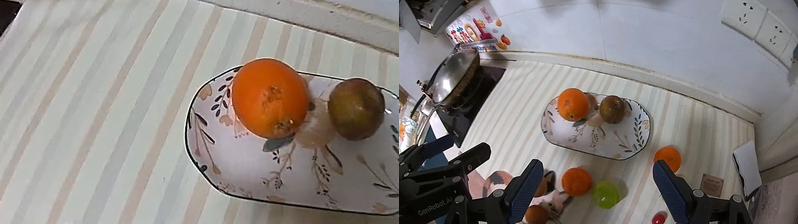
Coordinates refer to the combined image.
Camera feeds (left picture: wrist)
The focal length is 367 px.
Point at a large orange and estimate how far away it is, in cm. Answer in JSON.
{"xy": [270, 106], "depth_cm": 33.6}
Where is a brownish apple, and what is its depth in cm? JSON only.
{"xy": [357, 108], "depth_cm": 34.9}
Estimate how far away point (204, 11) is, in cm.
48.6
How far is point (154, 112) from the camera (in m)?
0.42
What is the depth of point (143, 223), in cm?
35.8
